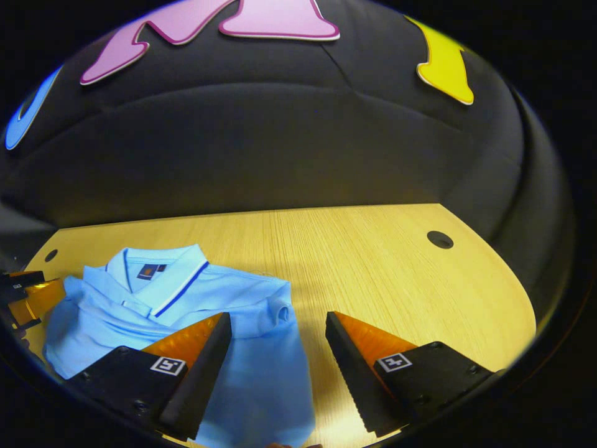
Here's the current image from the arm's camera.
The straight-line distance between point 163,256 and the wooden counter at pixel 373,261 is 29.8 cm.
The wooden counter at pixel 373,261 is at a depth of 25.3 cm.
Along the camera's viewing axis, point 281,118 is 23.3 cm out.
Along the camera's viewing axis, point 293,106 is 22.2 cm out.
